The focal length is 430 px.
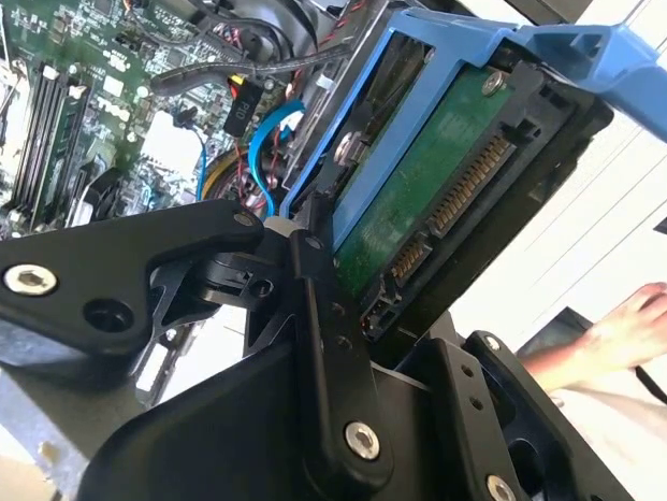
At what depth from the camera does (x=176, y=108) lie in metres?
0.348

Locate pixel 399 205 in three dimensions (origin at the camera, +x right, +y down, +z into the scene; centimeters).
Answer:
(1.8, -1.2, 11.4)

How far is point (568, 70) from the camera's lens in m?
0.084

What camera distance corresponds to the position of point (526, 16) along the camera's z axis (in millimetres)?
183

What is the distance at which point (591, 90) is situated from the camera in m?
0.078

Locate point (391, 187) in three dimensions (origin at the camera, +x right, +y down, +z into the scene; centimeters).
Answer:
(1.6, -1.8, 12.1)

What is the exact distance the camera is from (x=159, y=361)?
0.414m

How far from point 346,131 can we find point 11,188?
1.201 feet

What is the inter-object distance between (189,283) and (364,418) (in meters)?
0.055

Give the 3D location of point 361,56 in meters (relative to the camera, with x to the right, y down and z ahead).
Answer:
(0.014, -0.097, 0.211)

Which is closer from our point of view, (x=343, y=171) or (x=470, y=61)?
(x=470, y=61)

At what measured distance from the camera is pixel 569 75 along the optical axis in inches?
3.29

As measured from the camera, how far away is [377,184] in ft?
0.412

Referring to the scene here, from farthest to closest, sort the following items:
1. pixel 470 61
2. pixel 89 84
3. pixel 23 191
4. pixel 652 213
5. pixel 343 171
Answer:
1. pixel 652 213
2. pixel 23 191
3. pixel 89 84
4. pixel 343 171
5. pixel 470 61

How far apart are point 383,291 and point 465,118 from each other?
0.046 meters

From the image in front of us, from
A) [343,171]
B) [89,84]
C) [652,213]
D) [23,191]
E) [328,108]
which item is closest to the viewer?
[343,171]

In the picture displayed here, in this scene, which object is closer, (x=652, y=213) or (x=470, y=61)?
(x=470, y=61)

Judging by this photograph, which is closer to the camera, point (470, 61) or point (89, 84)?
point (470, 61)

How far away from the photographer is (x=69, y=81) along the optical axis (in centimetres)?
32.5

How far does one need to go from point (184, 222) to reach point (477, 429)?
0.248 feet

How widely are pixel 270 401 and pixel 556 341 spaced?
2.233ft

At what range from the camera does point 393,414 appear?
85mm
